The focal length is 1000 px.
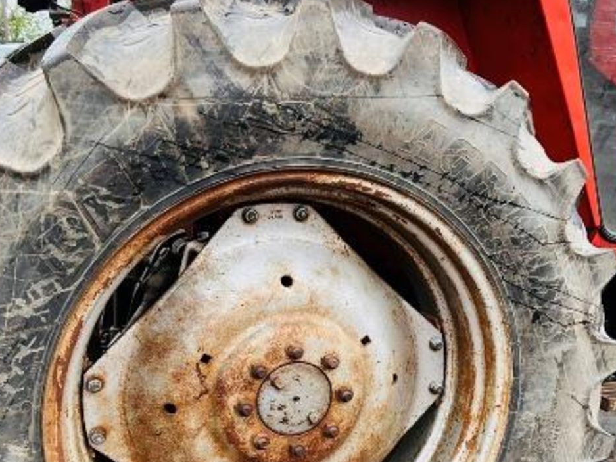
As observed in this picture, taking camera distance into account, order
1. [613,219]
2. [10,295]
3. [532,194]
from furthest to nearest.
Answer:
[613,219], [532,194], [10,295]

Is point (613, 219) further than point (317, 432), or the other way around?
point (613, 219)

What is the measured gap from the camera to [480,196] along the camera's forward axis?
202cm

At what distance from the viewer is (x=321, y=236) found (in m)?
2.10

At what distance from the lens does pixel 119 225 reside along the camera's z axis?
1812 millimetres

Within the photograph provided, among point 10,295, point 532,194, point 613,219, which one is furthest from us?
point 613,219

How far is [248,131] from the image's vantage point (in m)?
1.86

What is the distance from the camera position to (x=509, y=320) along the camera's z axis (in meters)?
2.09

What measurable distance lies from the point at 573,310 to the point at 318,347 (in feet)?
1.85

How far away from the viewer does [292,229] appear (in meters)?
2.08

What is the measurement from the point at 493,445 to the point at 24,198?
1090 mm

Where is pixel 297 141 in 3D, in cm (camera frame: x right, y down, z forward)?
(-2, -16, 189)

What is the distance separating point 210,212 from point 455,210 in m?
0.49

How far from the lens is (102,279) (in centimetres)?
184

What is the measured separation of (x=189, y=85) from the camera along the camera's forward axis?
182cm

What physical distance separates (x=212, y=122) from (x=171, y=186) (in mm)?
134

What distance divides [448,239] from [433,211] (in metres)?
0.07

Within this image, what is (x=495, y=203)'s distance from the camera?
2.03m

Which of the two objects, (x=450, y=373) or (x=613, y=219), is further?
(x=613, y=219)

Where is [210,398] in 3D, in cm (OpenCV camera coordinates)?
(-19, 33, 199)

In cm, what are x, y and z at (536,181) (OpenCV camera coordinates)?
(48, -11, 206)

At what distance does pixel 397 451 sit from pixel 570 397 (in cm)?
44

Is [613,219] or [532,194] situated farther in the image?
[613,219]
